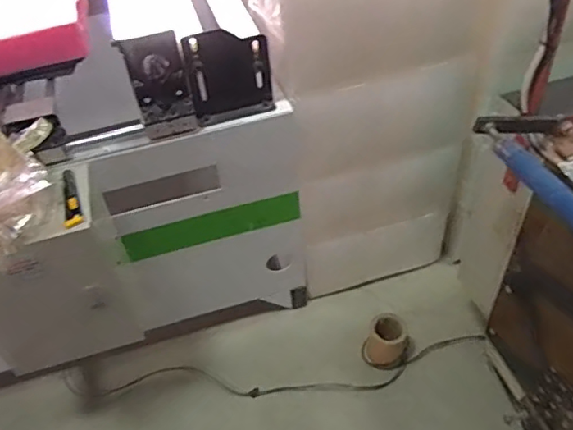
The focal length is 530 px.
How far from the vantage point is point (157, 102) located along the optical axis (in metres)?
1.112

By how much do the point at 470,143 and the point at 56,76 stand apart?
3.437ft

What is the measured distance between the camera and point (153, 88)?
109.4 cm

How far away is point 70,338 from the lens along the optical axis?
1196 mm

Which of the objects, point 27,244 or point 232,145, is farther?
point 232,145

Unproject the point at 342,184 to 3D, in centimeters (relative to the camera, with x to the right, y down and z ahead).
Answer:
(14.3, -7.9, 136.3)

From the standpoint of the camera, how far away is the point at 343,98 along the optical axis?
1197 mm

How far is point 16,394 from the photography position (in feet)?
5.082

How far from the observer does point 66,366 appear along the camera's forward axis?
5.267ft

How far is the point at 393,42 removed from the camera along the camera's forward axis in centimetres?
115.0

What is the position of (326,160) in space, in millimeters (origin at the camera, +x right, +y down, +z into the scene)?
(98, -133, 1292)

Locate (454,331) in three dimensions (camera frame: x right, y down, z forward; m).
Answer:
(0.535, 0.369, 1.698)

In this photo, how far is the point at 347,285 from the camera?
1684 mm

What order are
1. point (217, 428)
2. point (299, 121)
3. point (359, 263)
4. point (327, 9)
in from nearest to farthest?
point (327, 9) < point (299, 121) < point (217, 428) < point (359, 263)

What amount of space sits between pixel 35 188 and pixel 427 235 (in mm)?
1132

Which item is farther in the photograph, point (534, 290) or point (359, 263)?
point (359, 263)

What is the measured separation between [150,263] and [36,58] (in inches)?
21.39

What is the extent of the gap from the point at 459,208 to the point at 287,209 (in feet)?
1.755

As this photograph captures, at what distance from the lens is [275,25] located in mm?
1083

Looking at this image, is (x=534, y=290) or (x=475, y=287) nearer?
(x=534, y=290)

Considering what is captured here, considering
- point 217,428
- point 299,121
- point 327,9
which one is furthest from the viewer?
point 217,428

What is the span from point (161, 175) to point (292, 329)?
736 mm

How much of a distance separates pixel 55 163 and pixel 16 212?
209 millimetres
